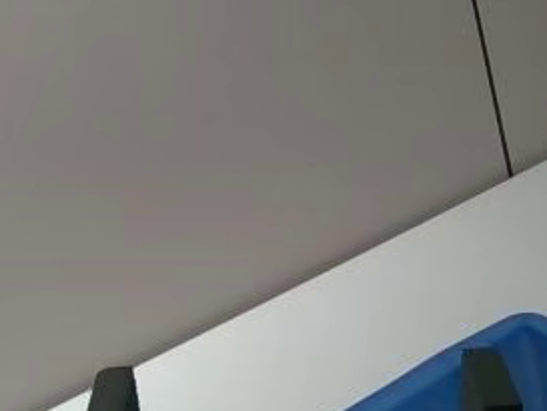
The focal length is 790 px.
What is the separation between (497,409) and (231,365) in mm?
391

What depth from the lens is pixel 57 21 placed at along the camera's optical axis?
19.43 inches

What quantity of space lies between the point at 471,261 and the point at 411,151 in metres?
0.108

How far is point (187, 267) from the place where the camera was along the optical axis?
58.0 cm

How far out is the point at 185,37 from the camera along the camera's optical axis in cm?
53.2

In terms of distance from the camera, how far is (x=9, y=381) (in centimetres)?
54.5

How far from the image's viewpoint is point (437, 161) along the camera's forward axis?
2.130 feet

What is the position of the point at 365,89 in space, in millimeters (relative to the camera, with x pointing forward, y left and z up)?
(603, -70, 90)

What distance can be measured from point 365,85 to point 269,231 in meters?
0.133

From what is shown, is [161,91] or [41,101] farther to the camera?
[161,91]

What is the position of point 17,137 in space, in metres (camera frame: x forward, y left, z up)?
(0.503, 0.165, 0.044)

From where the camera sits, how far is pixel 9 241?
51.8 centimetres

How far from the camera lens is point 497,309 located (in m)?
0.519

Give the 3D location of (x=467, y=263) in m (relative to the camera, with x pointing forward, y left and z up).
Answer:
(0.577, -0.139, -0.041)

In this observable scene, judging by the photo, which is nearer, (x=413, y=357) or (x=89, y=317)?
(x=413, y=357)

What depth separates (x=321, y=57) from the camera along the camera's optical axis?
0.580 meters

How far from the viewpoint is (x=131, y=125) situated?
53.3 centimetres

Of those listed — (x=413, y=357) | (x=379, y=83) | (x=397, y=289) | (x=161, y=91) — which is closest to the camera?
(x=413, y=357)

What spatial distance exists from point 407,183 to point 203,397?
9.47 inches

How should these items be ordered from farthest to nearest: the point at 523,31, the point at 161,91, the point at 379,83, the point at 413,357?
the point at 523,31, the point at 379,83, the point at 161,91, the point at 413,357

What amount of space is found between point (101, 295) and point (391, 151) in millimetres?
248

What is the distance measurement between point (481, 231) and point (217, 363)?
223mm
